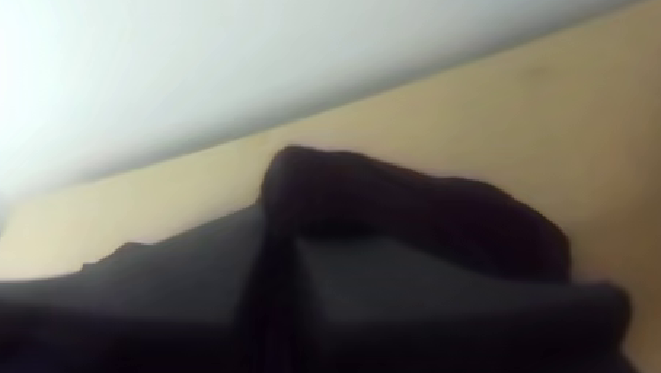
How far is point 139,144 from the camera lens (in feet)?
2.66

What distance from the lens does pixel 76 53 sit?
653 millimetres

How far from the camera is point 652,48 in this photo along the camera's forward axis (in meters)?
0.33

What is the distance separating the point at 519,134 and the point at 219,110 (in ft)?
1.50

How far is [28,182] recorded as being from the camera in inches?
40.97

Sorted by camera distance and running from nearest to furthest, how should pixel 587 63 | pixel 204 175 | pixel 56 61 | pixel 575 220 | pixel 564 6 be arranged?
pixel 575 220, pixel 587 63, pixel 564 6, pixel 204 175, pixel 56 61

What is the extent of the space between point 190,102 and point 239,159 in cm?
20.2

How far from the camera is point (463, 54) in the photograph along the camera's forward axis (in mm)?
556

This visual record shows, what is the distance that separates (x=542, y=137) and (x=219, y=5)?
39.2 cm

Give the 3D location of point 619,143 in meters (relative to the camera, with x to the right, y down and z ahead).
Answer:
(0.207, -0.020, 0.315)

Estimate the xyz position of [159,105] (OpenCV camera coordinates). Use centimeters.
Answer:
(-25.7, -11.7, 71.7)

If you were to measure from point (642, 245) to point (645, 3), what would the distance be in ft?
0.74

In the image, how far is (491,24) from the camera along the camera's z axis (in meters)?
0.52

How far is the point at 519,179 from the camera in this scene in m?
0.35

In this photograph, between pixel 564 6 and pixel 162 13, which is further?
pixel 162 13

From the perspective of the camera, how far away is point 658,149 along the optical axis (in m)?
0.29

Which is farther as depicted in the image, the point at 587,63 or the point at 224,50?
the point at 224,50

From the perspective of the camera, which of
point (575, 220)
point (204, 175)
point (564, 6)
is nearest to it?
point (575, 220)

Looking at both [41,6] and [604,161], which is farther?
[41,6]

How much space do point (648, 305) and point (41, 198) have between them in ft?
2.89

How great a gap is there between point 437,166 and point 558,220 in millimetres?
116

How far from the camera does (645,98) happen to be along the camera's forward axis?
0.32m

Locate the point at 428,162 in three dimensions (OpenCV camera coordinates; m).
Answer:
(0.080, -0.018, 0.405)
